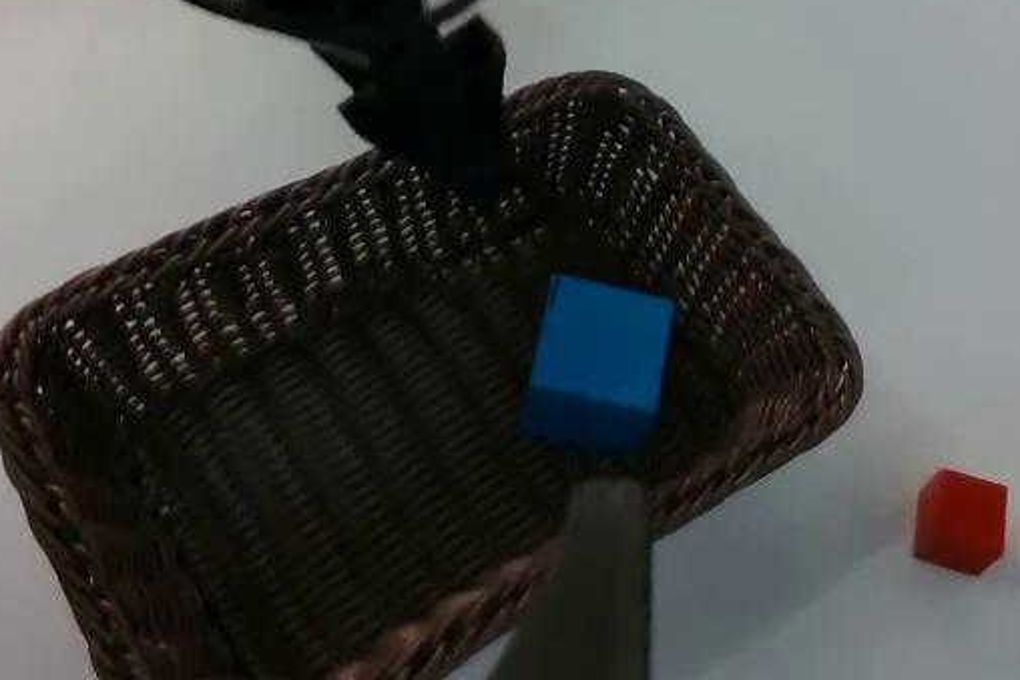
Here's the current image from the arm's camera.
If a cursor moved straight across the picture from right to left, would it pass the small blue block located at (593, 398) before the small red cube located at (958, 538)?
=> no
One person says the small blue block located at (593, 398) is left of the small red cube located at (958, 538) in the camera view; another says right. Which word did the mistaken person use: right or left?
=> right
